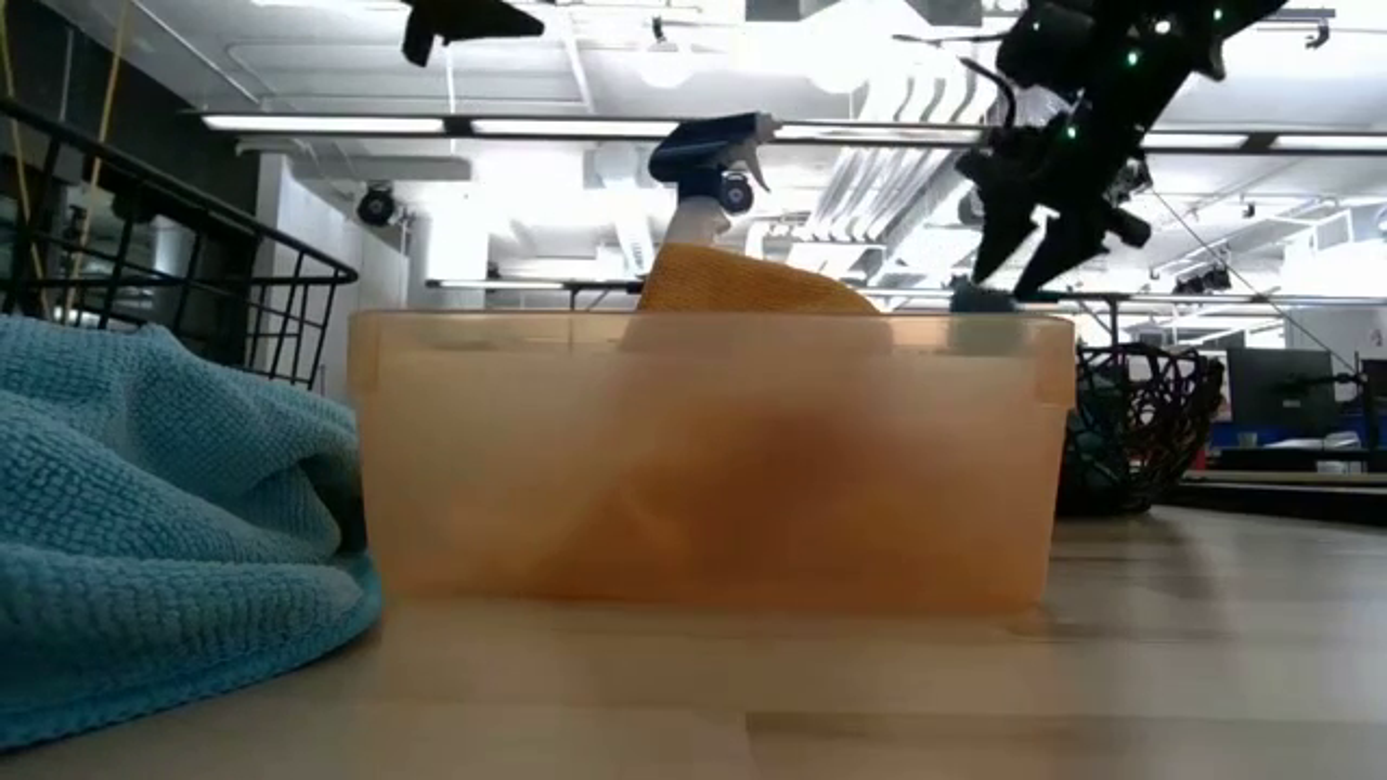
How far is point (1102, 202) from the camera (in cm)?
55.7
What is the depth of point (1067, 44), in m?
0.540
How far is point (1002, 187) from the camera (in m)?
0.521
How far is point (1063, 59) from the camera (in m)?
0.544
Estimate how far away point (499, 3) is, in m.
0.557
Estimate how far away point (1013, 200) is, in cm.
53.1
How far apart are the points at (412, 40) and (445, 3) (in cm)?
4.0
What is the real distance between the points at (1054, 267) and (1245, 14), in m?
0.208
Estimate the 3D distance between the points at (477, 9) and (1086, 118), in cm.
47.3
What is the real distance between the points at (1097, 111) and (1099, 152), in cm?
3.0
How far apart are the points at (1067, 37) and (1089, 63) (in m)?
0.027
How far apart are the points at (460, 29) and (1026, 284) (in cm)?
51.6
